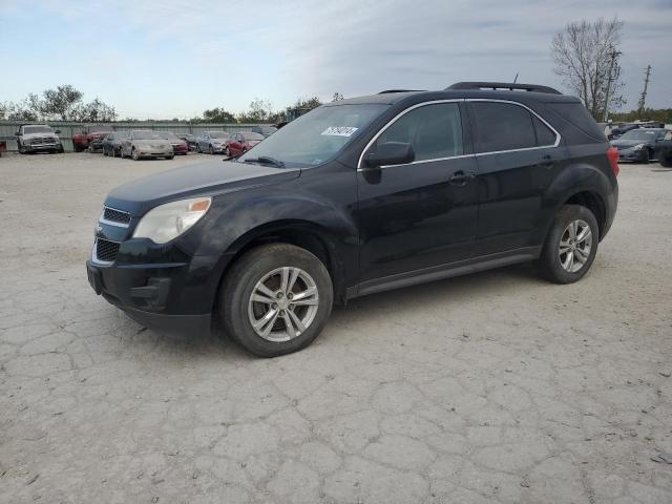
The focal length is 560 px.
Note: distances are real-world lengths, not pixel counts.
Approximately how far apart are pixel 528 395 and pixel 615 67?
61.3 m

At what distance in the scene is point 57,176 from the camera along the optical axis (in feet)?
59.0

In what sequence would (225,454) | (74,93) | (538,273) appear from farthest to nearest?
(74,93)
(538,273)
(225,454)

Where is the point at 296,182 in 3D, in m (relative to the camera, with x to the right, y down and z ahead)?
(-0.27, -0.48, 3.82)

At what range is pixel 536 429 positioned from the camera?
288cm

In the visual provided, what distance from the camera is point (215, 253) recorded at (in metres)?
3.45

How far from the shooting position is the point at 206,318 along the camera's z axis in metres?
3.54

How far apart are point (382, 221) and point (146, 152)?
23850 mm

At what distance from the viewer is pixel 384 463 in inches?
103

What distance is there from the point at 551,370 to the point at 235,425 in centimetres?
200

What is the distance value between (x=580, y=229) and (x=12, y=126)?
142ft

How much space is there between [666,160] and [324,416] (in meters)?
21.0

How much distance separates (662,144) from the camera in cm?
2022

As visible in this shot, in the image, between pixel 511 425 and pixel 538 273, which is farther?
pixel 538 273

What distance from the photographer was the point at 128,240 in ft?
11.6

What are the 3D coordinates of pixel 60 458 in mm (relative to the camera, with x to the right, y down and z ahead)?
(-1328, 994, 2688)

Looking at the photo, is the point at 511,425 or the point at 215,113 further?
the point at 215,113

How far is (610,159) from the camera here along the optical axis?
5.37 metres

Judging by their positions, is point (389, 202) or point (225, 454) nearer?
point (225, 454)

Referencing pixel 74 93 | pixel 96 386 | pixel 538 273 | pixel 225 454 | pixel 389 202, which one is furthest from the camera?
pixel 74 93

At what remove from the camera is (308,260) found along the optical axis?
12.4ft

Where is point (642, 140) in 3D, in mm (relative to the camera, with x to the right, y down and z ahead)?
(12263, -4480, 22344)

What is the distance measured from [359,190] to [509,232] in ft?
5.12
